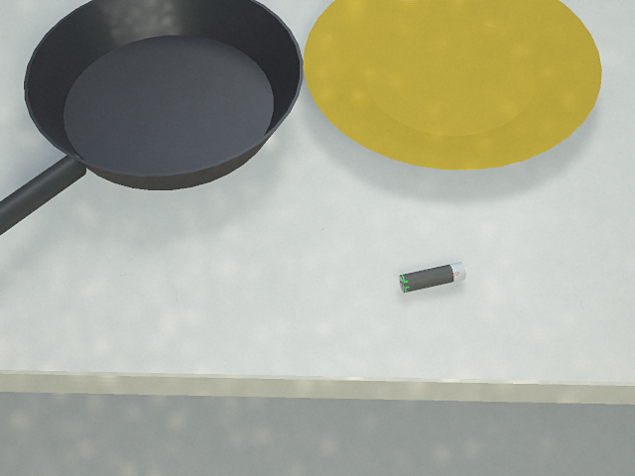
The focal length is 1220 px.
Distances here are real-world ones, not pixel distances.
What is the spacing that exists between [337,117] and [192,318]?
0.227 metres

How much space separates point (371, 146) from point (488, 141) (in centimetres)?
10.2

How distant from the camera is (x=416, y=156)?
101.8 cm

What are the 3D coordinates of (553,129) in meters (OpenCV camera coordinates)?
(0.199, -0.092, 1.037)

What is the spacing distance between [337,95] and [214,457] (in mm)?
643

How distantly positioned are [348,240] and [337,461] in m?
0.624

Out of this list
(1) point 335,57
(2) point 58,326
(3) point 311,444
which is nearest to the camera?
(2) point 58,326

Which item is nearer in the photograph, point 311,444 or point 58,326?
point 58,326

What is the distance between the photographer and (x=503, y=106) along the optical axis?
1.072 m

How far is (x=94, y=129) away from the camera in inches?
41.71

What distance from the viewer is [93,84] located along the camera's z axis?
3.590ft

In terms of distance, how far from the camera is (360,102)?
1071 mm

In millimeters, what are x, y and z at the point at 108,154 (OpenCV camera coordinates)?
(-179, -72, 1041)

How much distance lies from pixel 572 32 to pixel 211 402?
28.80 inches

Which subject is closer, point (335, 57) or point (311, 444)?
point (335, 57)

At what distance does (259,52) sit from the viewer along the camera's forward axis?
1.106 meters

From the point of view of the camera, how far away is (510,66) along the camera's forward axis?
1.104 m

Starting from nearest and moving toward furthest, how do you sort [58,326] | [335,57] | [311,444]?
[58,326] < [335,57] < [311,444]

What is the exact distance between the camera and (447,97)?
1080 millimetres

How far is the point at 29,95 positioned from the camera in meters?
1.030

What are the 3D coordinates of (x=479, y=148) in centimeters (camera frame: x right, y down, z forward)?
(13.7, -7.6, 103.2)

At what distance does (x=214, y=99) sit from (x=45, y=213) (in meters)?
0.185
